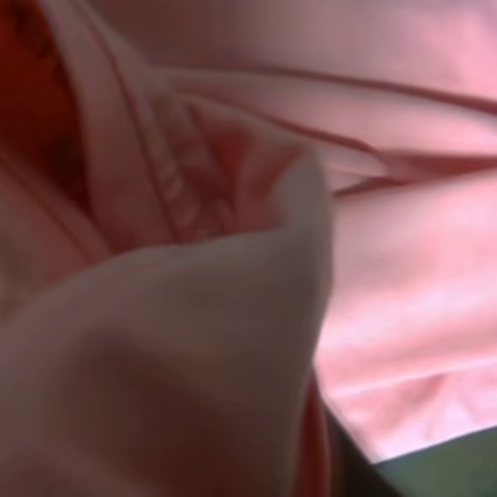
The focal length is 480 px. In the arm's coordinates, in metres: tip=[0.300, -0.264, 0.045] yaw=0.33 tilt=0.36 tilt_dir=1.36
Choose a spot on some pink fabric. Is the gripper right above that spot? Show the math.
Pink fabric: at (488, 106)
Where the gripper would land: (197, 333)
Offset right in the picture ~ 0.080 m
Offset up in the picture ~ 0.063 m
Picture right, in the arm's axes = (cos(yaw), sin(yaw)) = (cos(0.33), sin(0.33)) = (0.946, 0.324)
Picture up, in the arm's axes = (-sin(yaw), cos(yaw)) = (-0.324, 0.946)
Move = offset right * picture right + offset up * picture up = 0.080 * (0.946, 0.324) + 0.063 * (-0.324, 0.946) = (0.055, 0.086) m
New position = tip + move = (0.300, -0.264) + (0.055, 0.086) = (0.355, -0.178) m
Length of the move = sqrt(0.055**2 + 0.086**2) = 0.102 m
Lined up (within 0.02 m)? 0.102 >= 0.02, so no
